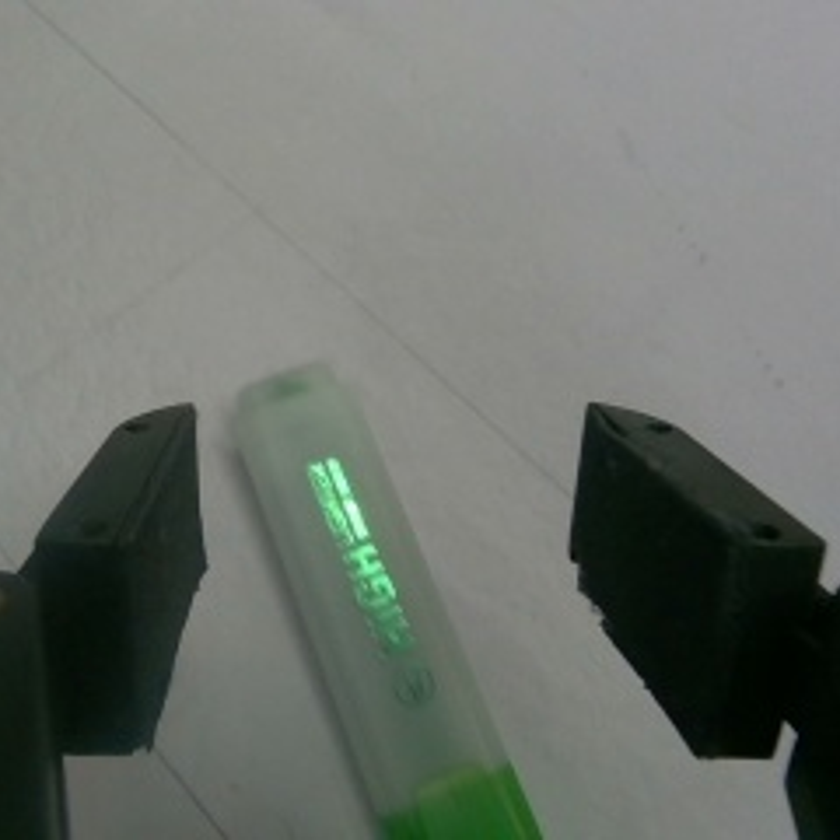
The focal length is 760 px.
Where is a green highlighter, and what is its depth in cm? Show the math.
Position in the image: (369, 593)
Endpoints: (308, 648), (434, 594)
Span in the image = sqrt((434 - 308)^2 + (648 - 594)^2) = 137 px
True span ≈ 2.6 cm
Depth = focal length * true span / span in the image = 760 * 2.6 / 137 = 14.4 cm
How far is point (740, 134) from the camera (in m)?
0.200
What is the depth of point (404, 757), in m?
0.139
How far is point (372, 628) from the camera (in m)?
0.142
